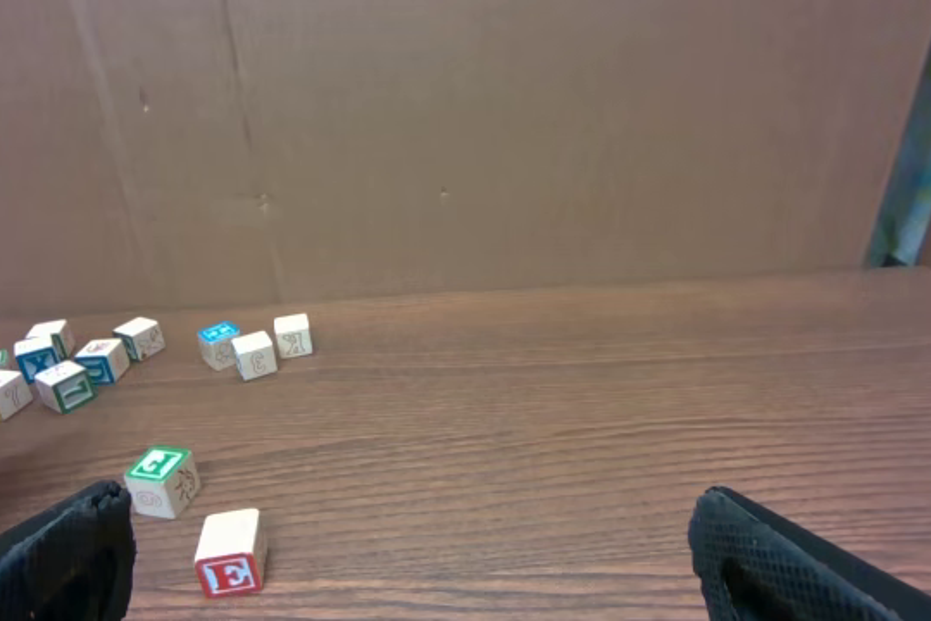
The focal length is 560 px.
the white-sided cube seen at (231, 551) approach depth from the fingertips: 5.4 in.
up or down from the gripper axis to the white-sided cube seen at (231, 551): Down.
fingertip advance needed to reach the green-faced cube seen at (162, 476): 7.6 in.
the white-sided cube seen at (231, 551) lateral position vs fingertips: Left by 3.9 in.
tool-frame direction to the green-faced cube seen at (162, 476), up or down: Down.
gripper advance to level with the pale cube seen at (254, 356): 13.8 in.
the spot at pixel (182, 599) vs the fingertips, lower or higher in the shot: Lower.
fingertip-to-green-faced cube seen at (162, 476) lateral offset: Left by 6.3 in.
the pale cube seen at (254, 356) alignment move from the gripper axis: Left by 5.9 in / down by 6.6 in.
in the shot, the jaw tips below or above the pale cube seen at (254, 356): Below.
